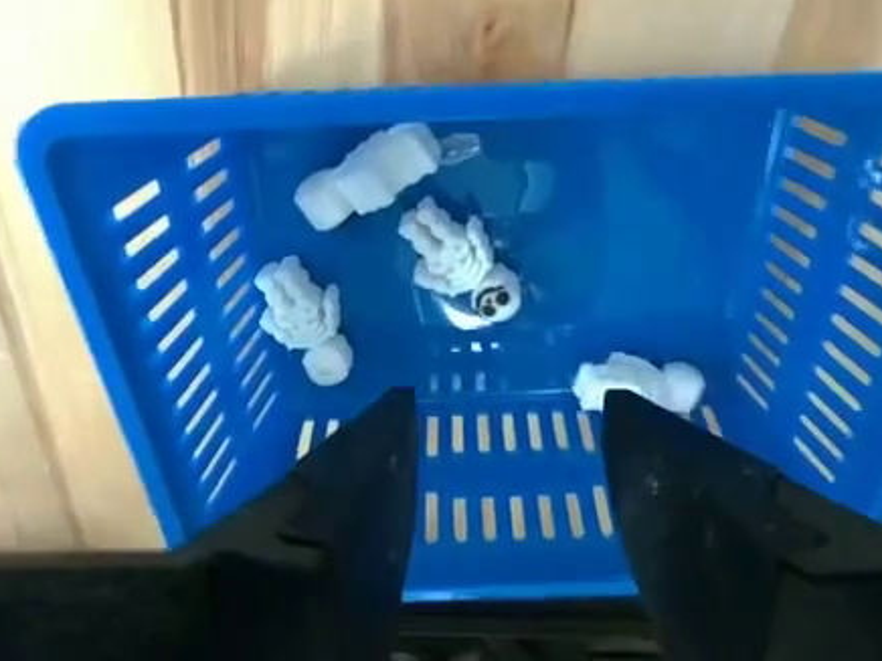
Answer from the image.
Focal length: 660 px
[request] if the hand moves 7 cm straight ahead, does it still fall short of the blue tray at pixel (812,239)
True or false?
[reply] False
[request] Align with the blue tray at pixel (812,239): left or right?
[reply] Right
